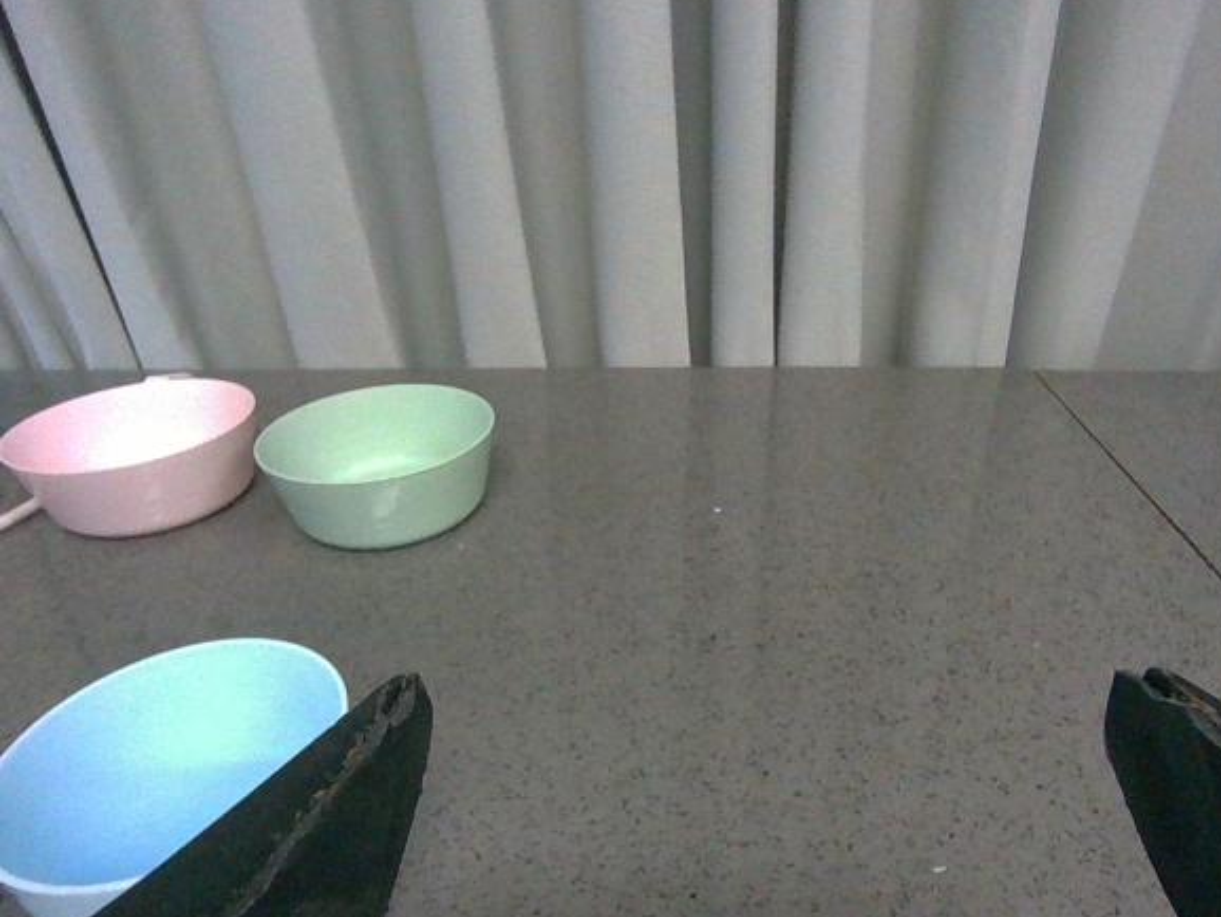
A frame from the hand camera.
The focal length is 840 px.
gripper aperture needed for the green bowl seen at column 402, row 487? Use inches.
4.2 inches.
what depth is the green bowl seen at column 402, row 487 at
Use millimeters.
383 millimeters.
